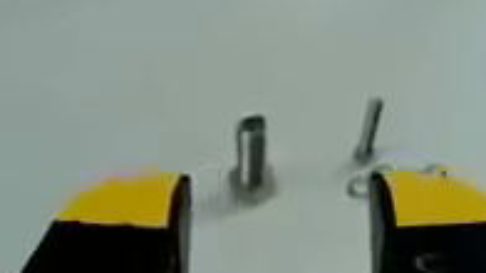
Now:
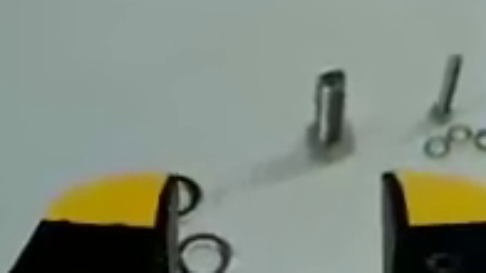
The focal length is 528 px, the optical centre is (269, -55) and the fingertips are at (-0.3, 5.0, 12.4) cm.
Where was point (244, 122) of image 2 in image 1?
[169, 164]
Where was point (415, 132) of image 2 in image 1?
[338, 174]
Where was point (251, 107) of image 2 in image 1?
[176, 149]
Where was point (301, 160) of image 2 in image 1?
[224, 202]
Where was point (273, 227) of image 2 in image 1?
[208, 265]
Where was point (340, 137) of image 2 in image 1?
[262, 181]
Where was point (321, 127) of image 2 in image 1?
[242, 171]
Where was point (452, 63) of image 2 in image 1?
[373, 106]
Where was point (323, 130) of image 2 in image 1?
[245, 173]
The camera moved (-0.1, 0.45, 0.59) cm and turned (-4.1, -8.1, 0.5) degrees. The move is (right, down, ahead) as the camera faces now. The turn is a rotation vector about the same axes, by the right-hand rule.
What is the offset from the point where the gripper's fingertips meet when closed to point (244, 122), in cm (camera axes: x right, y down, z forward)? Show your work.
Match in image 1: (169, 164)
Lens distortion: too large to triangulate
Depth by eye ≈ 36.5 cm
Right of the camera ≈ -1.8 cm
Down from the camera ≈ 12.8 cm
From the fingertips = (right, down, depth) - fingertips = (-1.8, 12.8, 36.5) - (-0.3, 5.0, 12.4) = (-1.5, 7.8, 24.1) cm
Would the fingertips close on that exact spot? no
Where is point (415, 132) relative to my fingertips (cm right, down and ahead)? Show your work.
Match in image 1: (338, 174)
Lens distortion: too large to triangulate
Depth by eye ≈ 34.8 cm
Right of the camera ≈ 10.4 cm
Down from the camera ≈ 13.3 cm
From the fingertips = (right, down, depth) - fingertips = (10.4, 13.3, 34.8) - (-0.3, 5.0, 12.4) = (10.7, 8.3, 22.4) cm
Would the fingertips close on that exact spot? no
